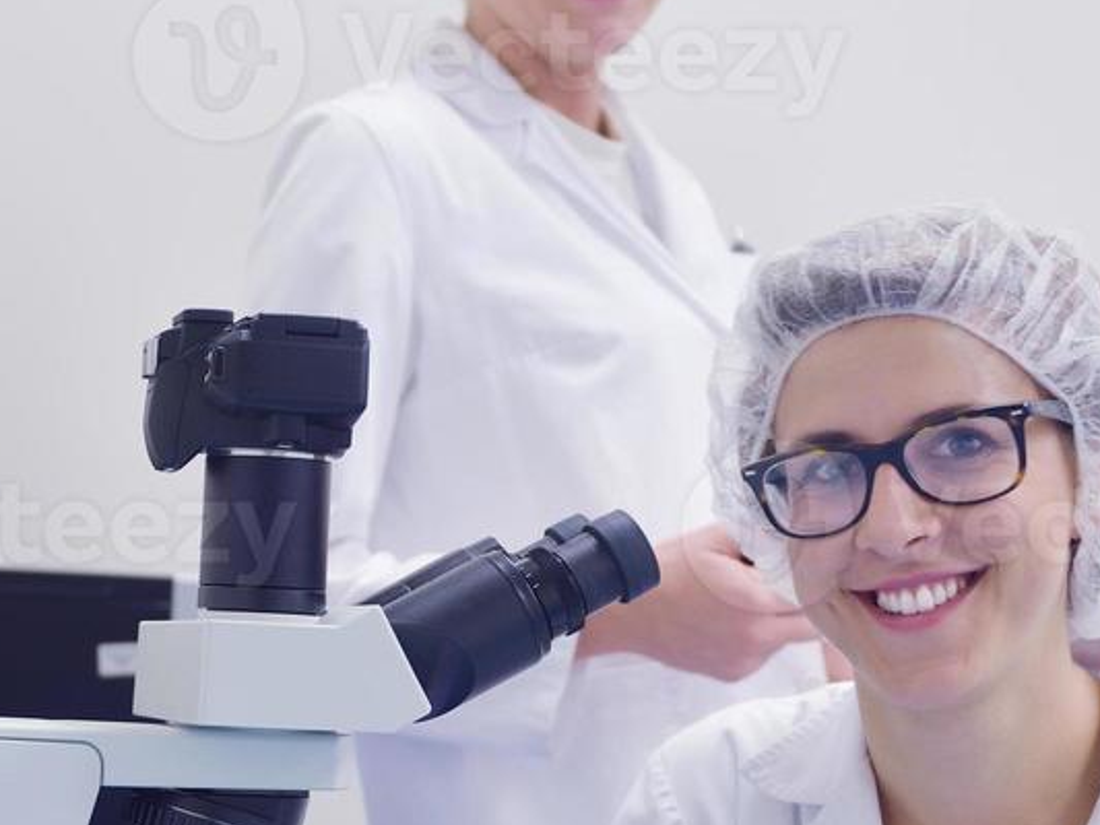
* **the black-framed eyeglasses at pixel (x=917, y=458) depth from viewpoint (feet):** 4.6
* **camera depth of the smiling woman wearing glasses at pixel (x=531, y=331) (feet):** 5.7
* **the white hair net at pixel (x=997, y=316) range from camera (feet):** 4.6
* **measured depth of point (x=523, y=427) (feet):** 5.7
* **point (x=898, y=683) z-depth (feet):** 4.6
